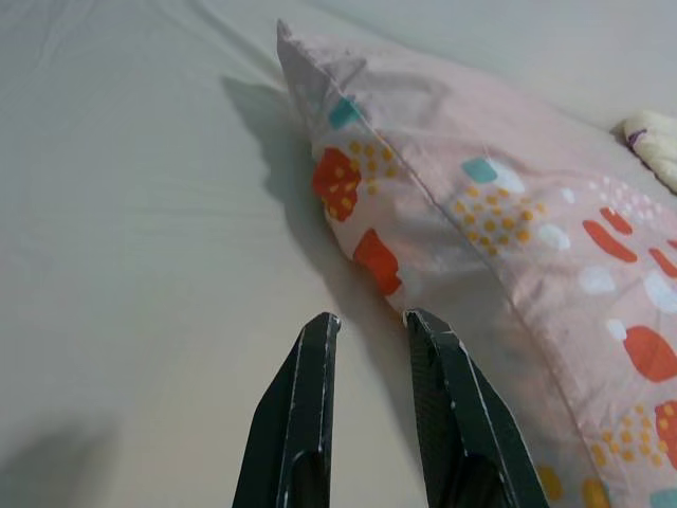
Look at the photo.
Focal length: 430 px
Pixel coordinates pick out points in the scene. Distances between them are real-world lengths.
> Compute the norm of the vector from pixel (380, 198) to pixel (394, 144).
0.042 m
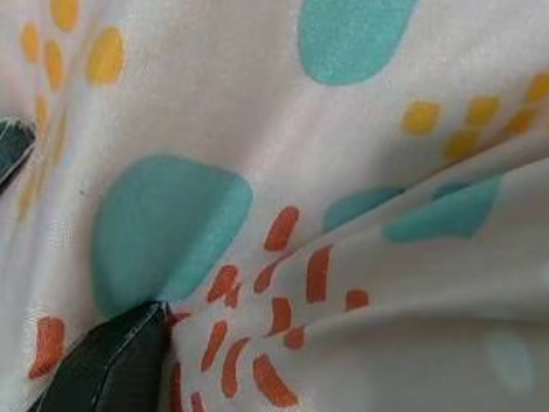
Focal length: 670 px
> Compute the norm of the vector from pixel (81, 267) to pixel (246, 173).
0.028 m
